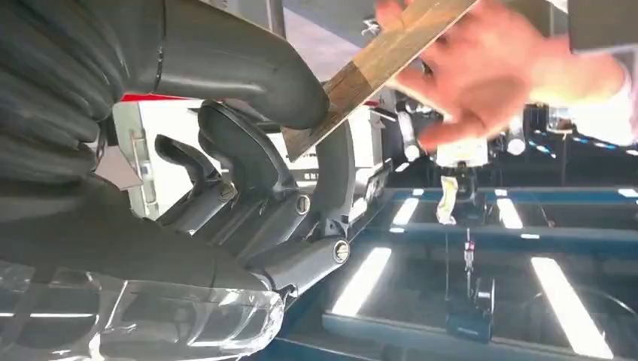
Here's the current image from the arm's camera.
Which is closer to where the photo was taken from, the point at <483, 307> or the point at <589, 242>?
the point at <483, 307>
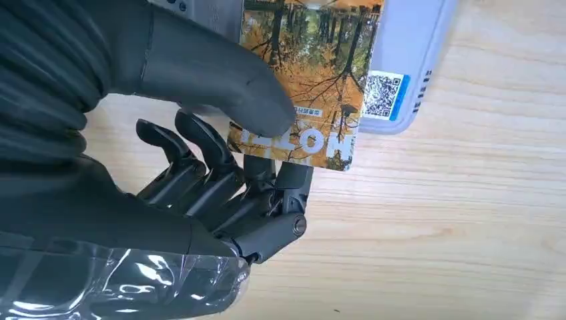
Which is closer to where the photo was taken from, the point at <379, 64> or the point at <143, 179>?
the point at <379, 64>
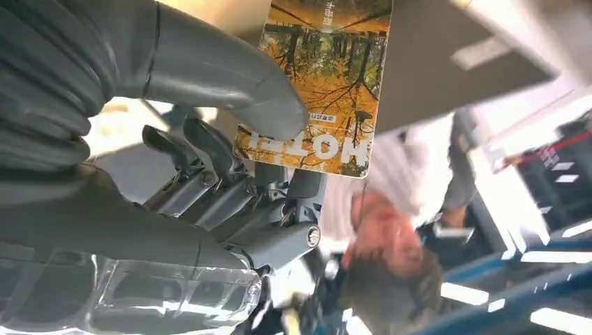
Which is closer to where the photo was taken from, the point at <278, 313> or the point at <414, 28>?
the point at <414, 28>
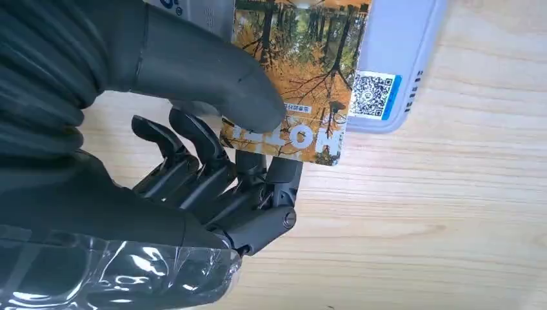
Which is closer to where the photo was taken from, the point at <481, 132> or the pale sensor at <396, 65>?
the pale sensor at <396, 65>
